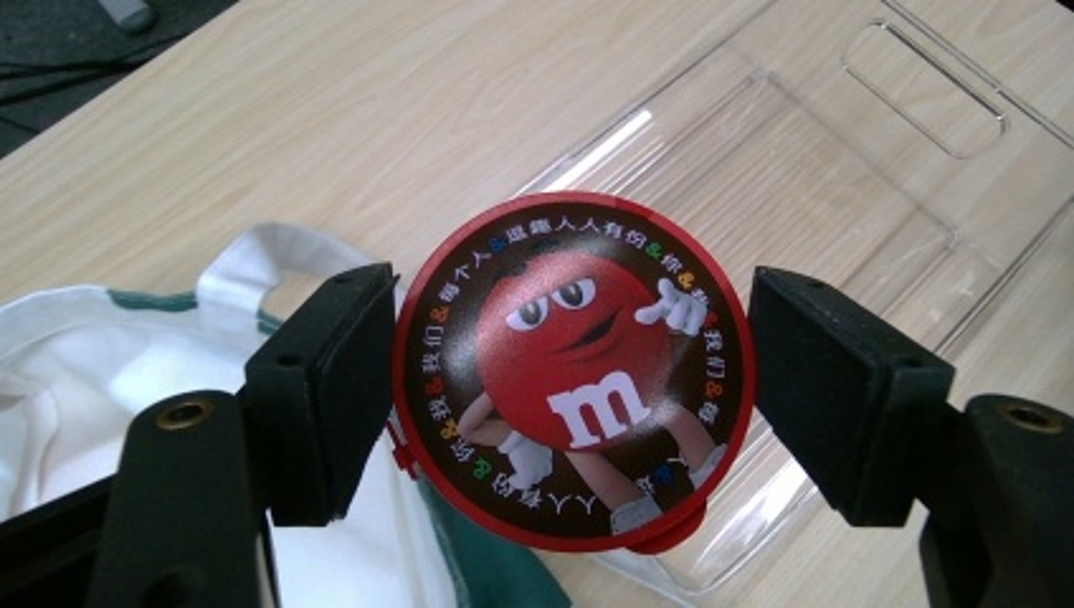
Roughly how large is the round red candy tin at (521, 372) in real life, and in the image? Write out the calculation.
Actual size ≈ 5.8 cm
Edges: (393, 372), (753, 372)
Apparent size = 753 - 393 = 360 px
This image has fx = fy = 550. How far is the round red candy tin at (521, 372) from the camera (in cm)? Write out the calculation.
Distance = focal length × actual size / apparent size = 550 × 5.8 / 360 = 8.9 cm
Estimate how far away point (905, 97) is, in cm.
33.2
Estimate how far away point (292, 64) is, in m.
0.337
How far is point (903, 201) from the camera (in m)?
0.313
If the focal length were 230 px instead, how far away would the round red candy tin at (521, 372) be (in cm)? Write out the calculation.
Distance = focal length × actual size / apparent size = 230 × 5.8 / 360 = 3.7 cm
